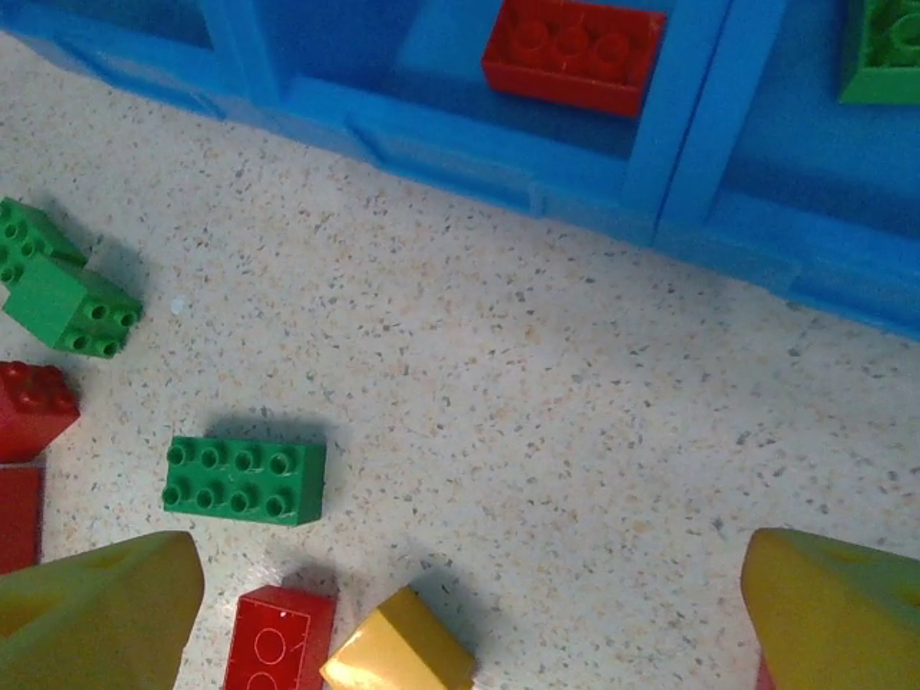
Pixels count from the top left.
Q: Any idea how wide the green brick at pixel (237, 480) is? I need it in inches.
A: 1.2 in
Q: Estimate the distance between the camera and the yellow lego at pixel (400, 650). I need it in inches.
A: 7.4 in
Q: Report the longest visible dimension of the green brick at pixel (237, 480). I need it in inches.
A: 2.6 in
